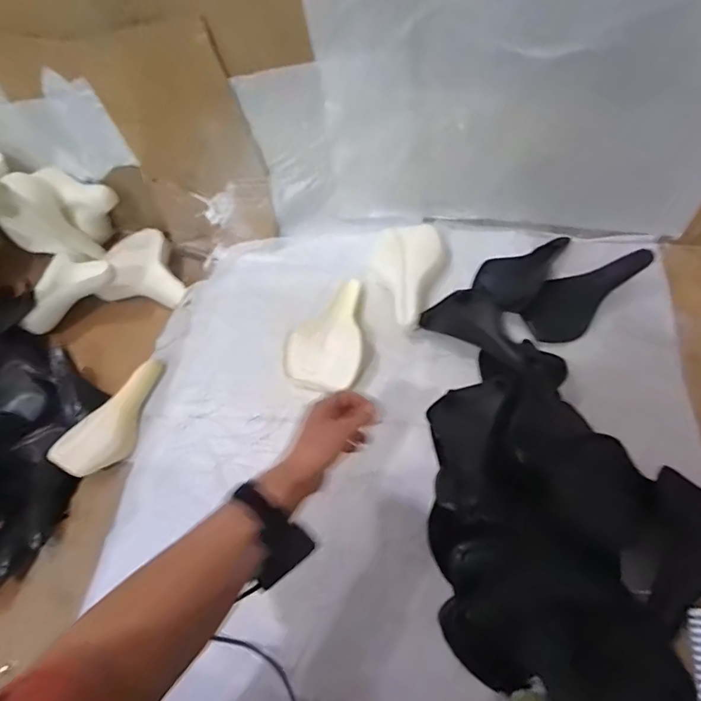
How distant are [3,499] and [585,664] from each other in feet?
2.92

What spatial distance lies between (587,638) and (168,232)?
1.09 metres

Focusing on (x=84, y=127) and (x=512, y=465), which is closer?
(x=512, y=465)

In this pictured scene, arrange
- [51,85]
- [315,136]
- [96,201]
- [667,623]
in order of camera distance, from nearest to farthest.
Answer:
[667,623] < [315,136] < [51,85] < [96,201]

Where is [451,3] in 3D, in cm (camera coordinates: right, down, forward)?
(12.9, -44.5, 56.9)

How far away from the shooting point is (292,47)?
75.6cm

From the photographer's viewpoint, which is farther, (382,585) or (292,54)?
(292,54)

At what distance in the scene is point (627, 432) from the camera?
57.4 centimetres

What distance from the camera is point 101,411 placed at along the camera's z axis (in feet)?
2.54

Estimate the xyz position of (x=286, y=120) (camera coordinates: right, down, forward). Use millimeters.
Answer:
(-107, -387, 744)

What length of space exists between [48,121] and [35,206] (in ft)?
0.66

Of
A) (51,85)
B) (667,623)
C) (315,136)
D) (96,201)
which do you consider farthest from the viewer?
(96,201)

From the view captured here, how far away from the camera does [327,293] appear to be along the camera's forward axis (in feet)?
2.67

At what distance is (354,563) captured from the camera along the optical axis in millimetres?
580

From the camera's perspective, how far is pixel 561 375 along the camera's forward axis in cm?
64.2

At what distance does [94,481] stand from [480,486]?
0.60 m

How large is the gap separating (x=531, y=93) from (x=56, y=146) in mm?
1018

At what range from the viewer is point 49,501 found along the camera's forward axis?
0.69m

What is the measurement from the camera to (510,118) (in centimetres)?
68.0

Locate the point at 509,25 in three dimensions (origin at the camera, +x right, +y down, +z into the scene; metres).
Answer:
(0.209, -0.427, 0.581)

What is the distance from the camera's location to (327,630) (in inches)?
21.48

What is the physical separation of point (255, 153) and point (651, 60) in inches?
24.29

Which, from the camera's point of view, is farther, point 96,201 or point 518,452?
point 96,201
